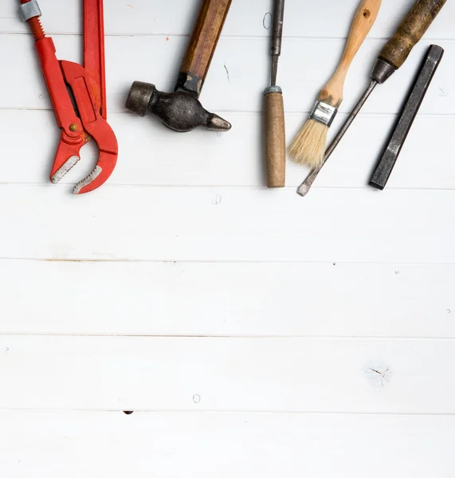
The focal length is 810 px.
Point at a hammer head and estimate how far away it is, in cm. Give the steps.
Pixel: (173, 108)
Edges: (129, 94), (230, 127)
Span in pixels = √((230 − 129)² + (127 − 94)²) = 106 px
Actual span ≈ 11.1 cm
Distance = focal length × actual span / span in pixels = 810 × 11.1 / 106 = 84.8 cm
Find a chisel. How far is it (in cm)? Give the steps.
Pixel: (406, 118)
Edges: (376, 188), (438, 46)
Span in pixels = √((438 − 376)² + (188 − 46)²) = 155 px
Actual span ≈ 16.8 cm
Distance = focal length × actual span / span in pixels = 810 × 16.8 / 155 = 87.8 cm
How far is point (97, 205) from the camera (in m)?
0.890
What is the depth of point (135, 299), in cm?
89.6
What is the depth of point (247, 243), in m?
0.899
